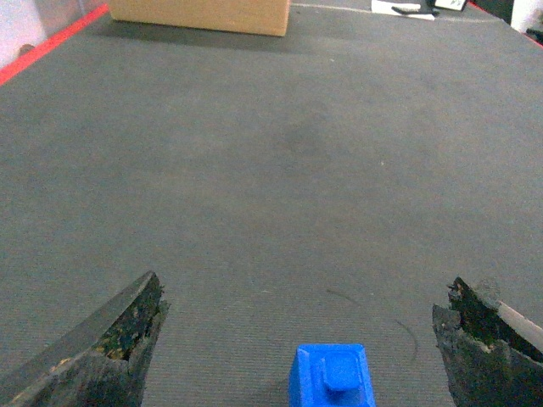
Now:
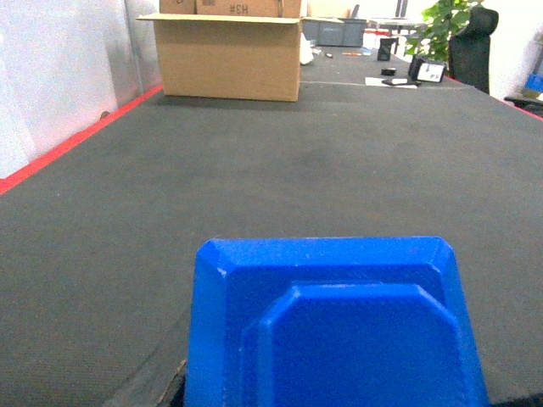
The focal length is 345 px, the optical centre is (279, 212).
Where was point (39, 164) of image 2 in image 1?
out of view
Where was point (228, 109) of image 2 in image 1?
[195, 47]
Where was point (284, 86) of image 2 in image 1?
[269, 13]
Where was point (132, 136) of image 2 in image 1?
[58, 89]
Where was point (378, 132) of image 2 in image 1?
[387, 92]
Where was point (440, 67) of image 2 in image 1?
out of view
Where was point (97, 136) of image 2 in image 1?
[6, 88]
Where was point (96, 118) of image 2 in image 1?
[11, 56]
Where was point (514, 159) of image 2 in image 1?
out of view
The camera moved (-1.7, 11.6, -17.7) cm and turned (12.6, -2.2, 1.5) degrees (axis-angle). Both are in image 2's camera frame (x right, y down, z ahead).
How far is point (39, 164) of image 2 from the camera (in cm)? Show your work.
Same point in image 1: out of view, so can't triangulate
Depth ≈ 69.5 cm
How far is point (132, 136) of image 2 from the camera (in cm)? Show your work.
Same point in image 1: (58, 89)
Lens distortion: small
Corrected for the turn = (58, 89) rotated by (-12.6, 2.2, -1.5) degrees = (84, 176)
Parallax in x = 84 − 132 = -48 px
Pixels from centre = 84 − 279 = -195 px
Depth = (focal length × move right − pixels from centre × move ahead) ÷ parallax = (345 × (-1.7) − (-195) × (-17.7)) ÷ (-48) = (-586.5 − 3451.5) ÷ (-48) = -4038 ÷ (-48) = 84.1 cm
